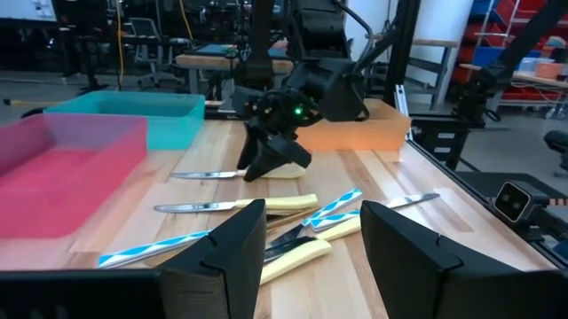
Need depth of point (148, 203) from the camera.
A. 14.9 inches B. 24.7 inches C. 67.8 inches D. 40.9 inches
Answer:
A
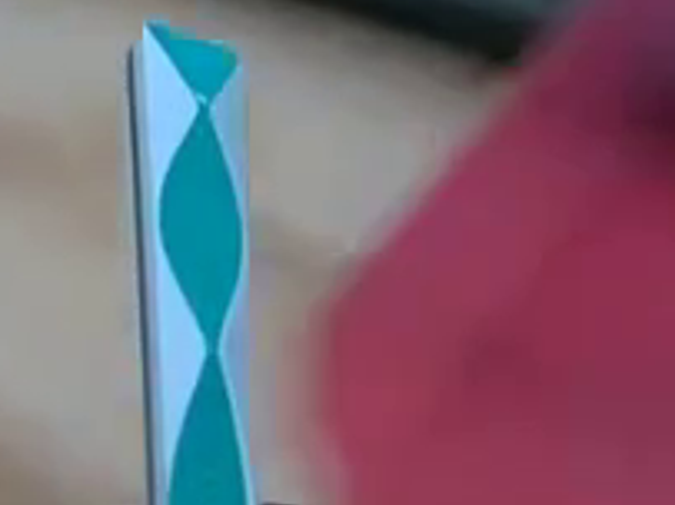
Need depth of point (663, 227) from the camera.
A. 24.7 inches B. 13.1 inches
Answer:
B
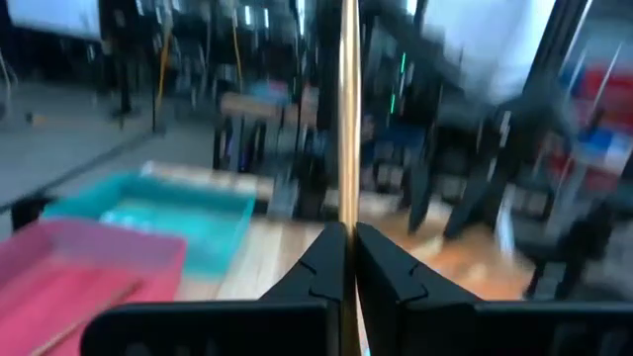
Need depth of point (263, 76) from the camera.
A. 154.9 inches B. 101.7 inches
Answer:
A
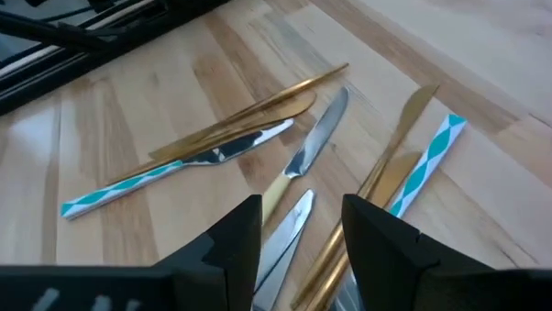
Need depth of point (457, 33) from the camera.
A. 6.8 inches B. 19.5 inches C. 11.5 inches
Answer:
C
